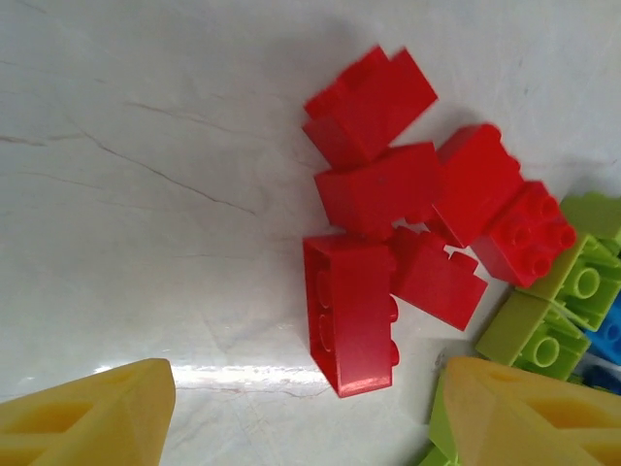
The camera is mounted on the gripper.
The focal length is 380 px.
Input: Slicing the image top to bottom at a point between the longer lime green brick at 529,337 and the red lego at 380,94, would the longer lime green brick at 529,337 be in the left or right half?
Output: right
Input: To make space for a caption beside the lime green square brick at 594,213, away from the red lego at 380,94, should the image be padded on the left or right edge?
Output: right
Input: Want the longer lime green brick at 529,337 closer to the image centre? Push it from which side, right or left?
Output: right
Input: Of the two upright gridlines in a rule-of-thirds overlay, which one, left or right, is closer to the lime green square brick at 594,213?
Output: right
